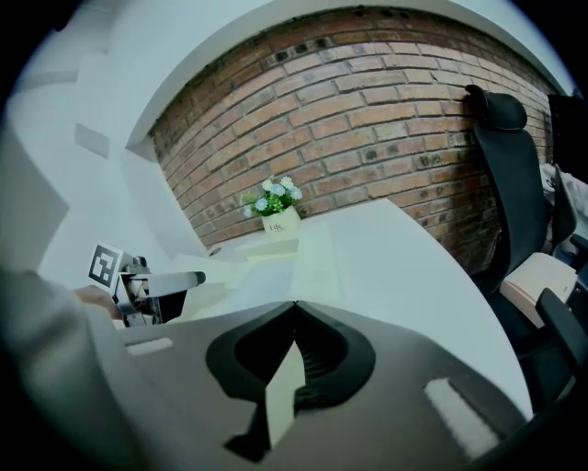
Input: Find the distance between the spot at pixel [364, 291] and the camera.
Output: About 7in.
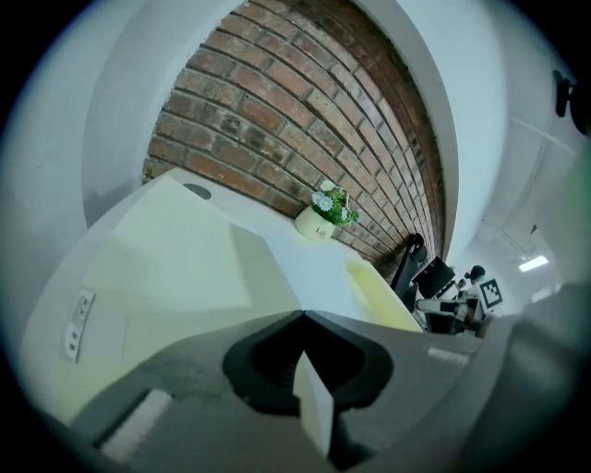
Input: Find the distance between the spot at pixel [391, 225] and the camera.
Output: About 27in.
